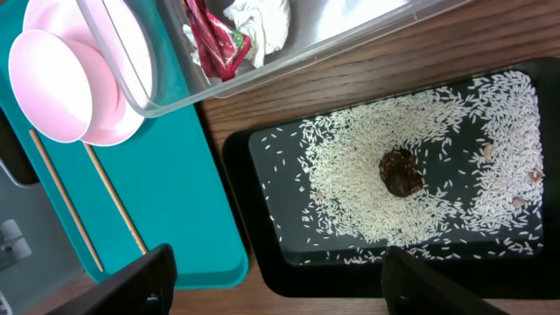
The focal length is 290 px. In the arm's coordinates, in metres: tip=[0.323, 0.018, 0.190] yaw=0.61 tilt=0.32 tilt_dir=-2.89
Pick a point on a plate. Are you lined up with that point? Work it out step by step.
Plate: pixel (53, 16)
Going straight down, the gripper lands at: (338, 131)
Gap right in the image ~ -0.332 m
Gap up in the image ~ 0.114 m
Image right, in the arm's axes = (cos(yaw), sin(yaw)) = (cos(0.61), sin(0.61)) = (0.820, 0.573)
Image up, in the arm's axes = (-sin(yaw), cos(yaw)) = (-0.573, 0.820)
Move = gap right * image right + gap up * image up = -0.332 * (0.820, 0.573) + 0.114 * (-0.573, 0.820) = (-0.338, -0.097) m
New position = tip + move = (0.323, 0.018) + (-0.338, -0.097) = (-0.015, -0.079) m
Distance to move = sqrt((-0.338)**2 + (-0.097)**2) = 0.352 m
Lined up (within 0.02 m)? 0.352 >= 0.02, so no
